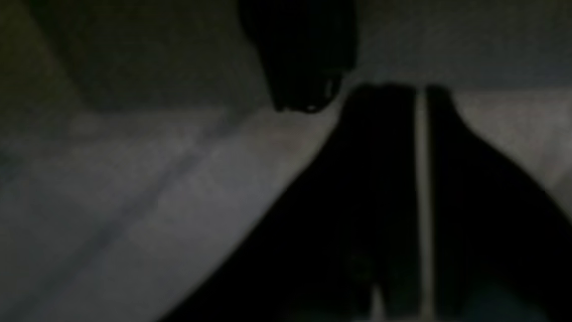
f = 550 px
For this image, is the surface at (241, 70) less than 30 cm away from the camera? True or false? false
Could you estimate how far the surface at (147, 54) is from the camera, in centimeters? 75.8 cm
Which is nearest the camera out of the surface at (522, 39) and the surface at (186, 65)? the surface at (522, 39)
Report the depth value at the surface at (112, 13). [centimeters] 72.7 cm
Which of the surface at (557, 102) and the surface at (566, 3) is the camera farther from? the surface at (557, 102)
